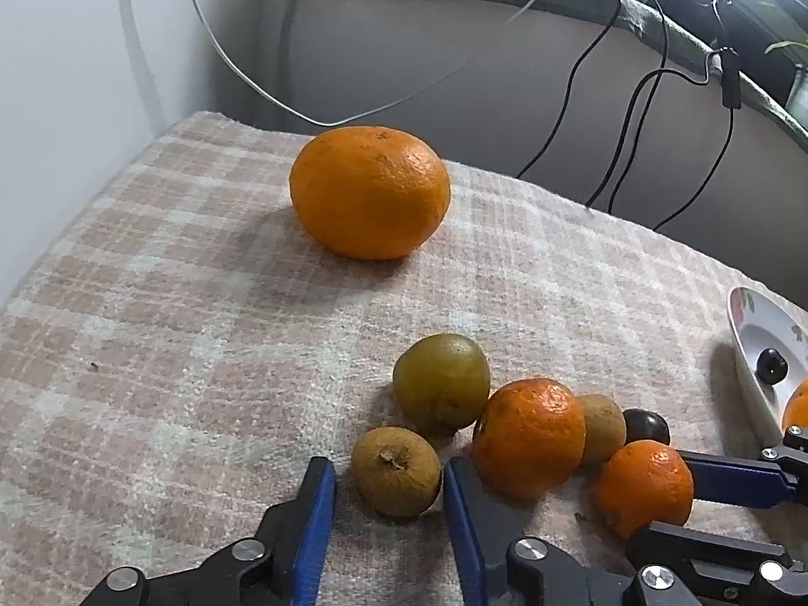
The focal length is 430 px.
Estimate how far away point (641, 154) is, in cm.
37.9
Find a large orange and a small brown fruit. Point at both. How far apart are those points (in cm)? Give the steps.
Large orange: pixel (369, 192), depth: about 16.2 cm
Small brown fruit: pixel (396, 467), depth: about 11.4 cm
Gap across the image: about 9.7 cm
Depth gap = 16.2 - 11.4 = 4.8 cm
Straight-line distance = sqrt(gap across the image^2 + depth gap^2) = sqrt(9.7^2 + 4.8^2) = 10.8 cm
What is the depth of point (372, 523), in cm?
11.9
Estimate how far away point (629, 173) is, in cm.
39.9
